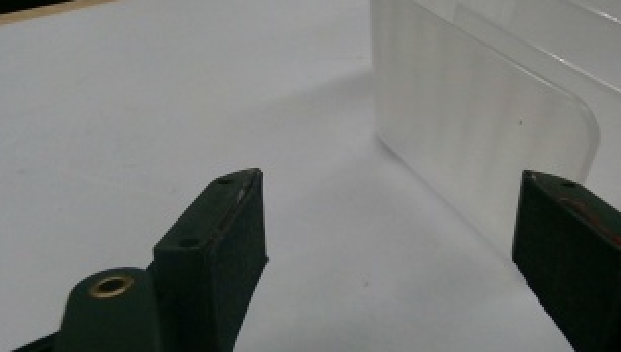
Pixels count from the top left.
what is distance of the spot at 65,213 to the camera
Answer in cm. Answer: About 21.4 centimeters.
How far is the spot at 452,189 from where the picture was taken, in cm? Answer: About 19.4 centimeters.
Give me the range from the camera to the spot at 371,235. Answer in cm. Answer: About 19.6 centimeters.
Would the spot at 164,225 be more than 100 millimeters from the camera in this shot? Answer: Yep.
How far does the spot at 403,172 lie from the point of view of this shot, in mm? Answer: About 223 millimeters.
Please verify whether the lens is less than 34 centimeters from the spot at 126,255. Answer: Yep.
